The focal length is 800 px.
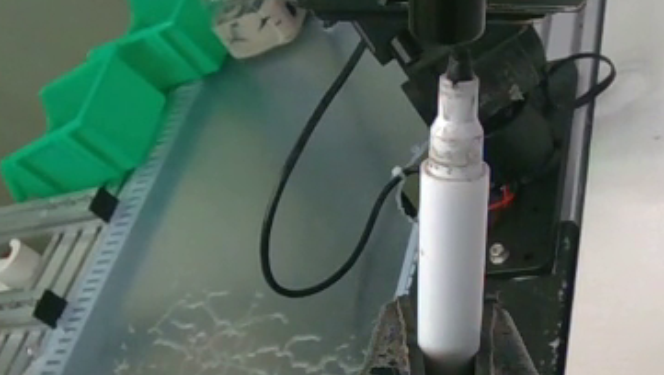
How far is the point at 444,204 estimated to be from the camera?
100 millimetres

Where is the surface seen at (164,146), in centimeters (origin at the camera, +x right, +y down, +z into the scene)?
(-17.1, -4.2, 88.5)

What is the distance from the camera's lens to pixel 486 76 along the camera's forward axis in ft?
1.495

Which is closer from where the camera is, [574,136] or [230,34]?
[574,136]

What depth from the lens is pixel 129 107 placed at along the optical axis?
0.891 metres

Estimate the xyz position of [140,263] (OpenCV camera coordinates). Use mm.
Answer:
(-172, 72, 770)

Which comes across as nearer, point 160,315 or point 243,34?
point 160,315

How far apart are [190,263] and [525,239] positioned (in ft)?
1.068

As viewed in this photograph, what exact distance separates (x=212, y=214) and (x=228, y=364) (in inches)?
7.09

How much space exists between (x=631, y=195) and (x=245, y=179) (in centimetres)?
37.8

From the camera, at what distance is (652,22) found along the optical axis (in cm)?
60.2

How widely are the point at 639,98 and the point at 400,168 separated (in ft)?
0.651

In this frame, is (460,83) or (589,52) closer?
(460,83)

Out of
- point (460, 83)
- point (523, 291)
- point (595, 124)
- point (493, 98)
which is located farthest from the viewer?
point (595, 124)

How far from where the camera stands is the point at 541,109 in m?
0.578

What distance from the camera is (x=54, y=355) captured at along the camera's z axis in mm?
752

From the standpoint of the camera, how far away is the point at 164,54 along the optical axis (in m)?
0.900

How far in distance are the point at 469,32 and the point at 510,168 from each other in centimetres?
46.6

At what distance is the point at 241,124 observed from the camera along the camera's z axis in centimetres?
82.8

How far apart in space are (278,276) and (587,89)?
285 mm

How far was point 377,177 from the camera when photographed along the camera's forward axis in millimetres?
659

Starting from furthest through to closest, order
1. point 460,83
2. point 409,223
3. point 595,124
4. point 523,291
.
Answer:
1. point 409,223
2. point 595,124
3. point 523,291
4. point 460,83

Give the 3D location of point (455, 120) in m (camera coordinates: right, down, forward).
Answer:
(0.015, -0.008, 0.097)
